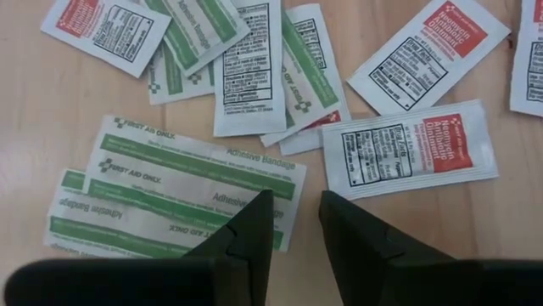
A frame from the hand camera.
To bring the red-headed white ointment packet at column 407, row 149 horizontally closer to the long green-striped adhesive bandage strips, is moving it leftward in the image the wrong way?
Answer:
no
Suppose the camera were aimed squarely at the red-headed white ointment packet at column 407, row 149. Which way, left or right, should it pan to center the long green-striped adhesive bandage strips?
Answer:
left
